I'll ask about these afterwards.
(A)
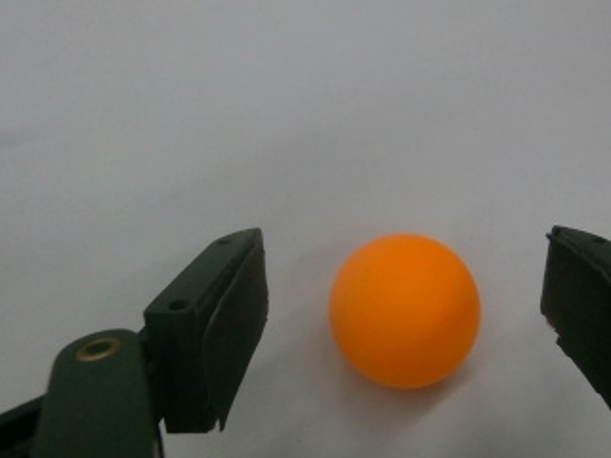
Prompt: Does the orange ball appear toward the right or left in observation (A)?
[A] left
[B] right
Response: [B]

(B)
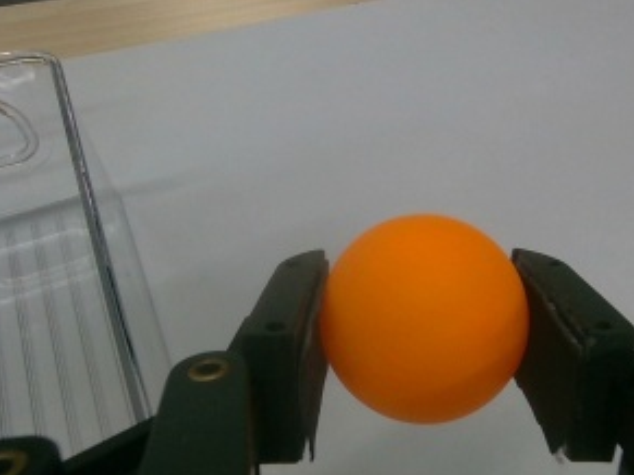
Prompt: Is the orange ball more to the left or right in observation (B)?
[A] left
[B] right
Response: [B]

